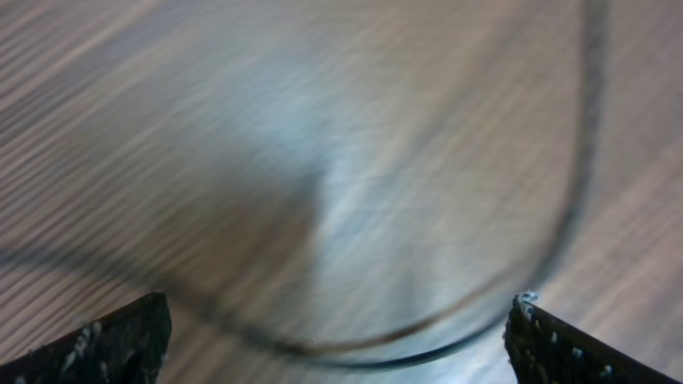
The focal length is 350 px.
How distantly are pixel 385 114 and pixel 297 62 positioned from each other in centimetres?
4.6

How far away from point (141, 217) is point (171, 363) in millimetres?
63

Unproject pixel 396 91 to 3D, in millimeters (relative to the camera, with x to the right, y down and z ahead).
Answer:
(25, -47, 162)

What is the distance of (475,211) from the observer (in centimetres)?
16.9

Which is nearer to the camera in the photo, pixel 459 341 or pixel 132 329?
pixel 132 329

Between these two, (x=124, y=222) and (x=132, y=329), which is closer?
(x=132, y=329)

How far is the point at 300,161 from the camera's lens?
0.154 meters

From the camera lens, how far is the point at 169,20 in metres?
0.143

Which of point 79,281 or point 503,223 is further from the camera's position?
point 503,223

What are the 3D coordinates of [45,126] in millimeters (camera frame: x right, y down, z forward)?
(-117, -26, 135)

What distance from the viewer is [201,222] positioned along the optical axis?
0.480 ft

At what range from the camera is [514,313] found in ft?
0.302

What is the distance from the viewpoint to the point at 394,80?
16.1 cm

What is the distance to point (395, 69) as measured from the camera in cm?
16.1

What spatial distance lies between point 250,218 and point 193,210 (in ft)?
0.077

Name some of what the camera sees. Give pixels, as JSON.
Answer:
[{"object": "cable", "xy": [576, 192]}]

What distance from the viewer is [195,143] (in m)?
0.146

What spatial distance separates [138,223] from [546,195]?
0.193m
